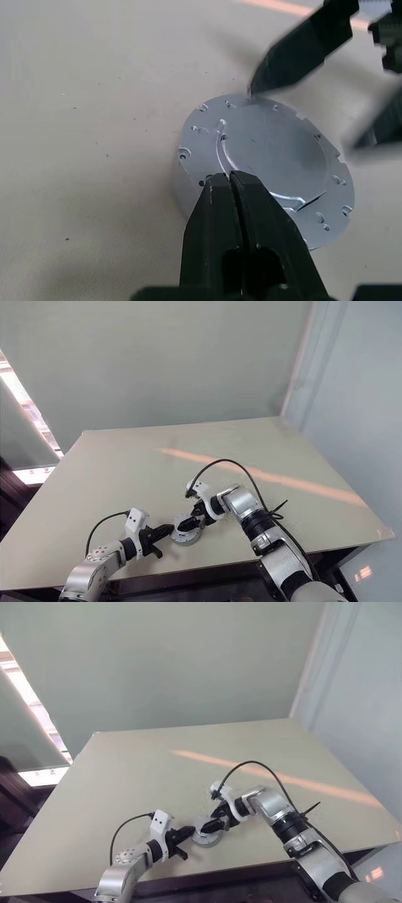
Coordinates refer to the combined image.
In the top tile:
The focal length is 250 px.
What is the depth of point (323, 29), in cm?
13.4
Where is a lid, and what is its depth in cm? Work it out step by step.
Position in the image: (267, 163)
Endpoints: (178, 144), (353, 193)
Span in pixels = √((353 - 178)² + (193 - 144)²) = 182 px
True span ≈ 10.0 cm
Depth = focal length × true span / span in pixels = 250 × 10.0 / 182 = 13.7 cm
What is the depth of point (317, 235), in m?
0.116
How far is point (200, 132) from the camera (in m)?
0.134
